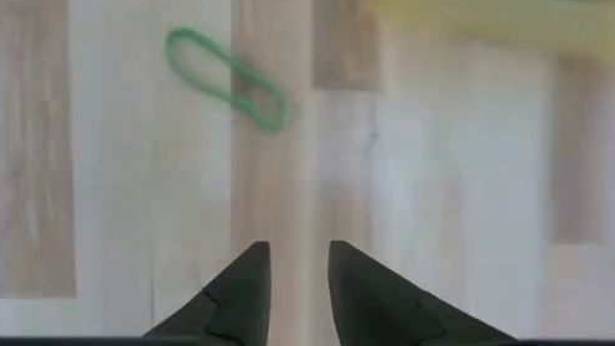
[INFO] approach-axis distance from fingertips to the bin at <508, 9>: 135 millimetres.
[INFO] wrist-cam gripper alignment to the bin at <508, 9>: 119 millimetres right; 70 millimetres up.
